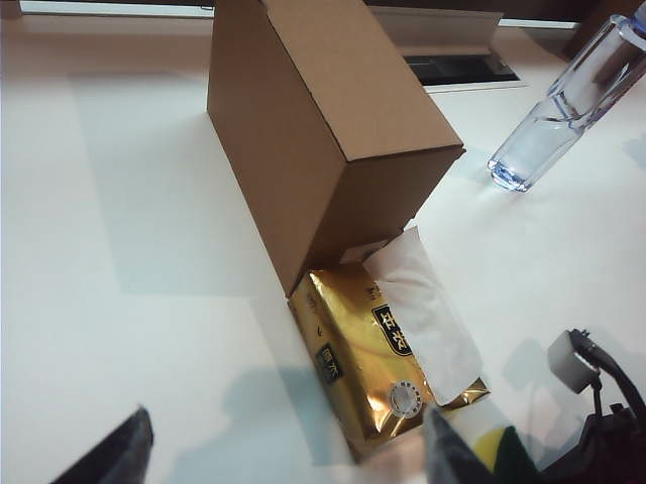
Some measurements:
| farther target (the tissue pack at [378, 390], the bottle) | bottle |
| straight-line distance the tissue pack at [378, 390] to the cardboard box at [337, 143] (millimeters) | 168 |
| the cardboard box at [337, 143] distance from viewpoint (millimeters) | 265 |
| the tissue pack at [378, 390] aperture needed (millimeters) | 72 |
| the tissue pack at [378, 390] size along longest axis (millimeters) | 125 |
